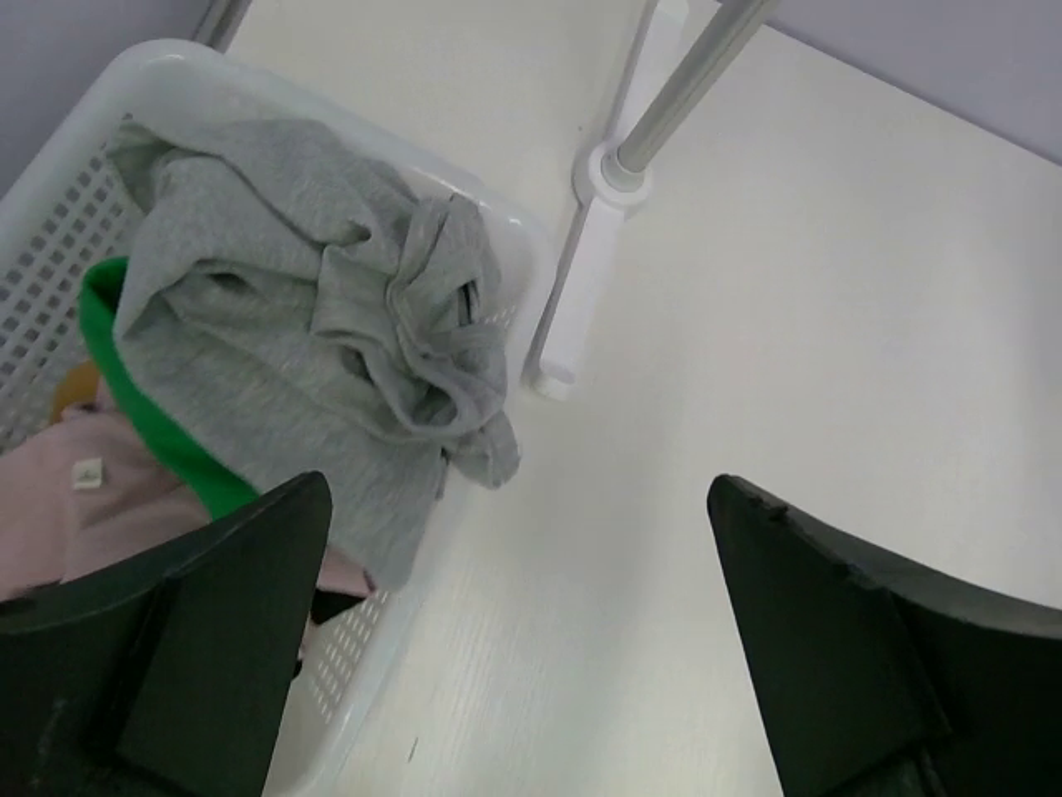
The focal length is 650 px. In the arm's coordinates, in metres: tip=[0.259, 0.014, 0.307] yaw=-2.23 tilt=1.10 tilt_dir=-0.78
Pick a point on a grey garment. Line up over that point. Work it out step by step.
Grey garment: pixel (301, 308)
Going straight down, the gripper lands at: (438, 522)
Error right in the image ≈ -0.072 m
Error up in the image ≈ 0.092 m
Image right, in the arm's axes = (cos(yaw), sin(yaw)) = (cos(-2.23), sin(-2.23)) = (-0.612, -0.790)
Image up, in the arm's axes = (-sin(yaw), cos(yaw)) = (0.790, -0.612)
Move = error right × image right + error up × image up = -0.072 × (-0.612, -0.790) + 0.092 × (0.790, -0.612) = (0.117, 0.001) m
Goal = tip + move = (0.259, 0.014) + (0.117, 0.001) = (0.376, 0.015) m
Length of the move = √(0.117² + 0.001²) = 0.117 m
Lined up to begin with (within 0.02 m)? 0.117 ≥ 0.02, so no
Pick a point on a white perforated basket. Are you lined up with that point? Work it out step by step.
White perforated basket: pixel (63, 215)
Going straight down, the gripper lands at: (438, 522)
Error right in the image ≈ -0.205 m
Error up in the image ≈ 0.159 m
Image right, in the arm's axes = (cos(yaw), sin(yaw)) = (cos(-2.23), sin(-2.23)) = (-0.612, -0.790)
Image up, in the arm's axes = (-sin(yaw), cos(yaw)) = (0.790, -0.612)
Move = error right × image right + error up × image up = -0.205 × (-0.612, -0.790) + 0.159 × (0.790, -0.612) = (0.251, 0.065) m
Goal = tip + move = (0.259, 0.014) + (0.251, 0.065) = (0.510, 0.079) m
Length of the move = √(0.251² + 0.065²) = 0.259 m
Lined up (within 0.02 m)? 0.259 ≥ 0.02, so no
